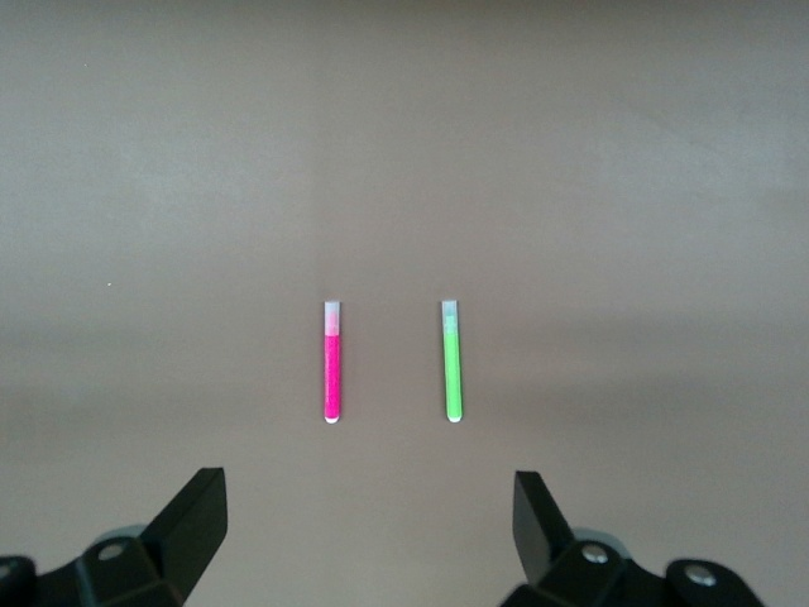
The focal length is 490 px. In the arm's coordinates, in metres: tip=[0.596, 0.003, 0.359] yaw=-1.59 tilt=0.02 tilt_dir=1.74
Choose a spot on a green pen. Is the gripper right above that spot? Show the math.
Green pen: at (448, 306)
Spot straight below the gripper: (401, 320)
Gap right in the picture ≈ 0.050 m
Gap up in the picture ≈ 0.015 m
Picture right, in the arm's axes = (cos(yaw), sin(yaw)) = (cos(-1.59), sin(-1.59)) = (-0.019, -1.000)
Picture up, in the arm's axes = (-sin(yaw), cos(yaw)) = (1.000, -0.019)
Move = gap right × picture right + gap up × picture up = 0.050 × (-0.019, -1.000) + 0.015 × (1.000, -0.019) = (0.014, -0.050) m
Goal = tip + move = (0.596, 0.003) + (0.014, -0.050) = (0.610, -0.047) m
Distance to move = √(0.014² + (-0.050)²) = 0.052 m
Lined up (within 0.02 m)? 0.052 ≥ 0.02, so no
